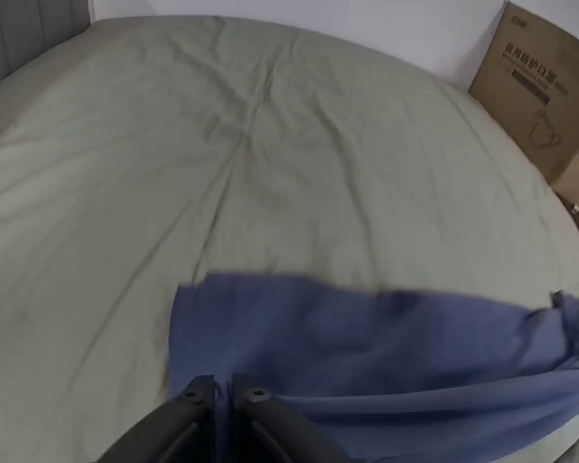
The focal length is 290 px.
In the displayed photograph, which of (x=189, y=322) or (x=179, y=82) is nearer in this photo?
(x=189, y=322)

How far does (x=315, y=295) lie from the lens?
201mm

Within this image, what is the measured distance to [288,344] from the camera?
170 millimetres

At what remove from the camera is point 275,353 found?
0.540 feet

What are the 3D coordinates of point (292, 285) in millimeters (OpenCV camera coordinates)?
(3, 38, 202)

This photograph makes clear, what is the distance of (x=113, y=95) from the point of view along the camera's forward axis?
1.073 ft

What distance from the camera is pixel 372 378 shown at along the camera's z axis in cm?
16.0

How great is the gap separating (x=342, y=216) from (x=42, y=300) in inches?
10.09

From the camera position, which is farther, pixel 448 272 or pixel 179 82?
pixel 179 82

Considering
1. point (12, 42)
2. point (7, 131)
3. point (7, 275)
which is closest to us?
point (7, 275)

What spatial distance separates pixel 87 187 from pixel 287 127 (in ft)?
0.791

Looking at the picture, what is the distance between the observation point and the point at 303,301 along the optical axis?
0.635 ft

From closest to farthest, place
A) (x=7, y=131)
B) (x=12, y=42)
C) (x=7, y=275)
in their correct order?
(x=7, y=275) < (x=7, y=131) < (x=12, y=42)

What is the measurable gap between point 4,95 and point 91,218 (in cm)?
42.7

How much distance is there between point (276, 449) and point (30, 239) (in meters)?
0.233

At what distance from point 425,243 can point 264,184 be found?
173 millimetres

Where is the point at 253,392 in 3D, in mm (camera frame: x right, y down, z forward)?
(-10, 53, 85)

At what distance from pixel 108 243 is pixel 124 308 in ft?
0.190

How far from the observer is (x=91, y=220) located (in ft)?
0.633

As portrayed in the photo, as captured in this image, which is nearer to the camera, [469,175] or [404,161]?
[404,161]

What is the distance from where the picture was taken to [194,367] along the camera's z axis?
0.148 meters

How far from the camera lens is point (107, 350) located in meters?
0.137

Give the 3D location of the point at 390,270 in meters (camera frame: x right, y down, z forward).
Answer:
(0.089, 0.032, 0.246)
